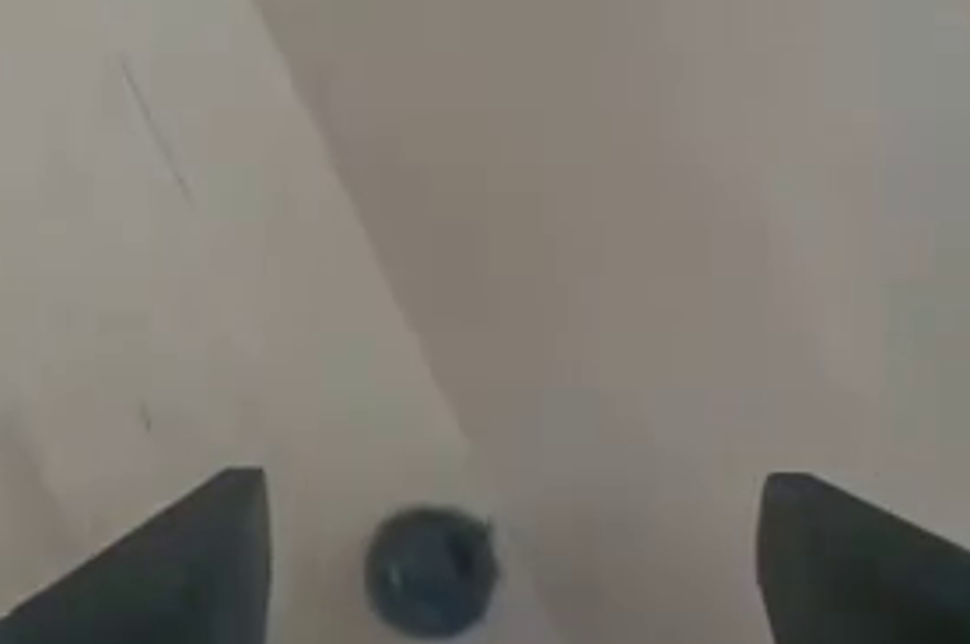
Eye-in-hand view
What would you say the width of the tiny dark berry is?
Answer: Approx. 16 mm
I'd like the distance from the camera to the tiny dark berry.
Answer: Approx. 138 mm
